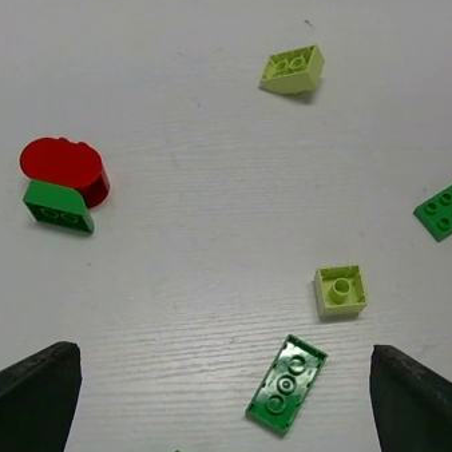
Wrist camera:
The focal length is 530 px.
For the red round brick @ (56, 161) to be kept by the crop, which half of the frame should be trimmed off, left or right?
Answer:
right
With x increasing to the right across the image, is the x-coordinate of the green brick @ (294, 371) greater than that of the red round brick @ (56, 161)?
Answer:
yes
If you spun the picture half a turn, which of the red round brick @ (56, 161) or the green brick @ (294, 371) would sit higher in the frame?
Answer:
the green brick
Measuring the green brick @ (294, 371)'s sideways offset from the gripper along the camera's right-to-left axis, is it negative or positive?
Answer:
negative
